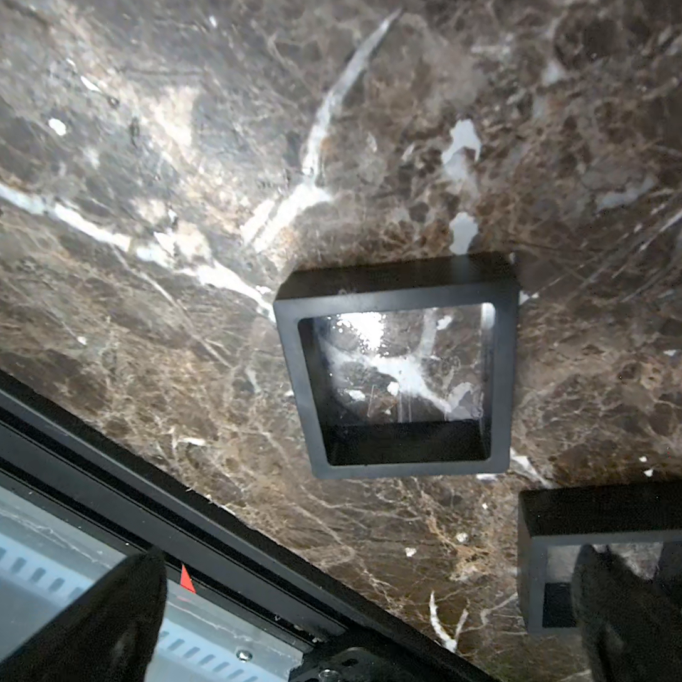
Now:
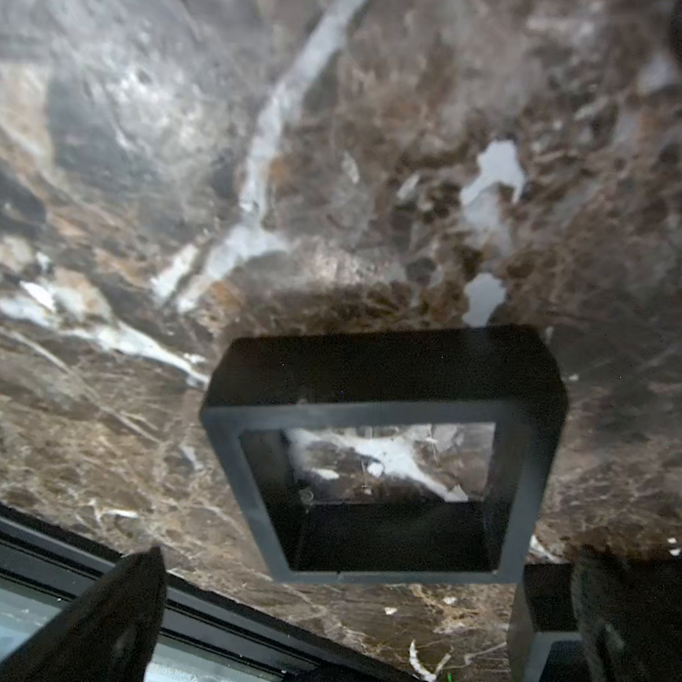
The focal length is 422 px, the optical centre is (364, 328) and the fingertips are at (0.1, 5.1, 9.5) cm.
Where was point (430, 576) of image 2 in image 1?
[437, 466]
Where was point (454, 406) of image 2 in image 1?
[442, 292]
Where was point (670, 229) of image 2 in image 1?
[581, 174]
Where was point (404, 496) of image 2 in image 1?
[416, 415]
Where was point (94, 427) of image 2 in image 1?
[184, 355]
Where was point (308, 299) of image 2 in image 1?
[344, 238]
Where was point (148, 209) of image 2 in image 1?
[244, 176]
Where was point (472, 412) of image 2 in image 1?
[454, 297]
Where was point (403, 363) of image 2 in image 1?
[410, 272]
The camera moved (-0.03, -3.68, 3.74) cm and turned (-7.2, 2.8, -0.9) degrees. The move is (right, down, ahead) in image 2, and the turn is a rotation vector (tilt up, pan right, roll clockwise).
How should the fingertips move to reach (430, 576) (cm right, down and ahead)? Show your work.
Same point in image 1: (437, 466)
Lens distortion: small
Without the rotation = (437, 466) rotated by (7.2, -2.8, 0.9) degrees = (412, 409)
Disparity in y = 409 - 576 = -167 px
Pixels from centre = 409 - 328 = 81 px
Depth = (focal length × move down - pixels from centre × move ahead) / disparity = (422 × (-3.68) - 81 × 3.74) / (-167) = (-1552.96 - 302.94) / (-167) = -1855.9 / (-167) = 11.1 cm
Right of the camera ≈ 1.7 cm
Down from the camera ≈ 6.1 cm
Offset = (right, down, depth) - fingertips = (1.7, 6.1, 11.1) - (0.1, 5.1, 9.5) = (1.6, 1.0, 1.6) cm
Would closing now pinch that exact spot? maybe
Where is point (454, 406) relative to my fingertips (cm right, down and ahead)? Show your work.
Same point in image 1: (442, 292)
Lens distortion: small
Without the rotation = (442, 292) rotated by (7.2, -2.8, 0.9) degrees = (423, 239)
Disparity in y = 239 - 406 = -167 px
Pixels from centre = 239 - 328 = -89 px
Depth = (focal length × move down - pixels from centre × move ahead) / disparity = (422 × (-3.68) - (-89) × 3.74) / (-167) = (-1552.96 - (-332.86)) / (-167) = -1220.1 / (-167) = 7.3 cm
Right of the camera = (x - centre x) × depth / focal length = (454 - 364) × 7.3 / 422 = 1.6 cm
Down from the camera = (y - centre y) × depth / focal length = (406 - 328) × 7.3 / 422 = 1.3 cm
Offset = (right, down, depth) - fingertips = (1.6, 1.3, 7.3) - (0.1, 5.1, 9.5) = (1.5, -3.8, -2.2) cm
Would closing now pinch that exact spot? no
